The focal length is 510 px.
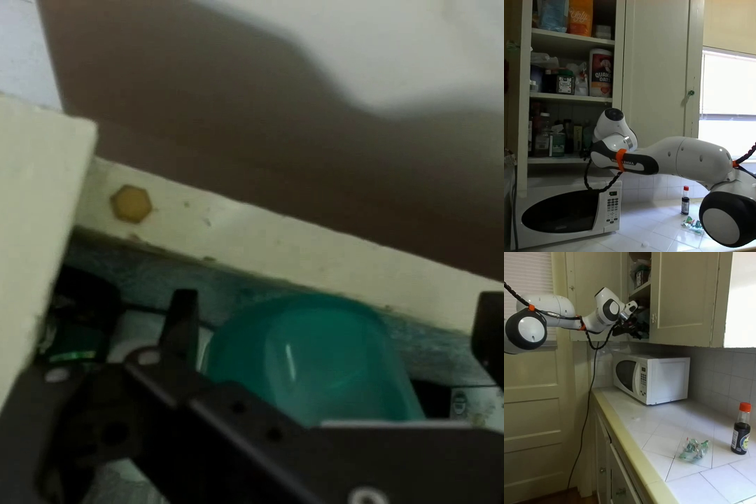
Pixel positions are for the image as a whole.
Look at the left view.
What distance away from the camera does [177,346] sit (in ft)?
0.410

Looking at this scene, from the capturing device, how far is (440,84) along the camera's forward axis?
20.5 cm

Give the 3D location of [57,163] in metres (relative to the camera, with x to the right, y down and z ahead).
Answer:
(-0.046, -0.021, 0.119)

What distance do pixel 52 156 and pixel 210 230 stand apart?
0.050 meters

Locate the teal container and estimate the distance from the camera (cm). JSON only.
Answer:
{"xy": [319, 353], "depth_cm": 15.6}

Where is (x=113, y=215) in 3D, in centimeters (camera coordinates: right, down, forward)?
(-3.9, -1.0, 14.2)

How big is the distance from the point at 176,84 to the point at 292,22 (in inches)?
2.83

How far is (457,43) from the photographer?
181 millimetres

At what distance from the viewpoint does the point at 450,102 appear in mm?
214

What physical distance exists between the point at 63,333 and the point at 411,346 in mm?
138

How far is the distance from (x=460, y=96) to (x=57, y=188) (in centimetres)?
16.6

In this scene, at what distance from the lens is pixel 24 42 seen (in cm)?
42.5

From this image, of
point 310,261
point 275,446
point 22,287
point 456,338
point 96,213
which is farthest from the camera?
point 456,338

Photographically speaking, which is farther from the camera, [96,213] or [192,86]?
[192,86]

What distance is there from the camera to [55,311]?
0.174 m

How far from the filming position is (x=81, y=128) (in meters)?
0.123

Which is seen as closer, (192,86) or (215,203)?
(215,203)

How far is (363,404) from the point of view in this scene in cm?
15.1
